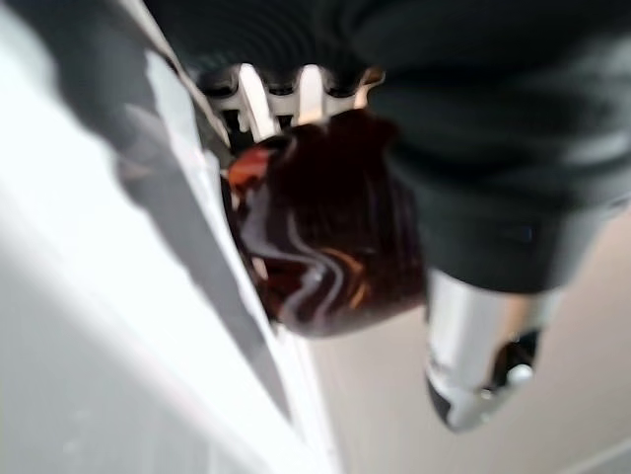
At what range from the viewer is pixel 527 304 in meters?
0.067

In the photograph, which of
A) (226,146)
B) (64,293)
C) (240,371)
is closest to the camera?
(64,293)

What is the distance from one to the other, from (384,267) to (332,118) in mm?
47

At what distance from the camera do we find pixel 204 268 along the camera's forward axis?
82mm

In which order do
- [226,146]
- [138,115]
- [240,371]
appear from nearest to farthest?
[138,115], [240,371], [226,146]

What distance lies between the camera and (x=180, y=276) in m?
0.069

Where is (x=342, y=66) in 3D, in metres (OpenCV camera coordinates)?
(0.005, -0.044, 0.072)

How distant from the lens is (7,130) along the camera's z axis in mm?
37

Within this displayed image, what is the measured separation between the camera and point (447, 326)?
7.8cm

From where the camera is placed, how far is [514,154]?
50 mm

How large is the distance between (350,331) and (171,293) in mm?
61

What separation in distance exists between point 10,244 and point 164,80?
71mm

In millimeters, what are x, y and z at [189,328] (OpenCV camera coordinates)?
(-29, 16, 68)

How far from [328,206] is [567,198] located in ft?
0.181

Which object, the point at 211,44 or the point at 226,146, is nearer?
the point at 211,44

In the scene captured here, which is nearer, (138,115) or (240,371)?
(138,115)

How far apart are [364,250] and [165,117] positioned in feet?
0.211

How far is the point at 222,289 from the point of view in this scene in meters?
0.092

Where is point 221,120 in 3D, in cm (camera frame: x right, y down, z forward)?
(-4.1, -5.5, 12.7)

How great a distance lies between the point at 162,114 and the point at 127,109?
0.059ft

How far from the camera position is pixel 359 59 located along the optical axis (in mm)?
69

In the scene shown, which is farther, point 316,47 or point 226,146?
point 226,146

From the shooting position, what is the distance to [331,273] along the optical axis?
0.310 feet
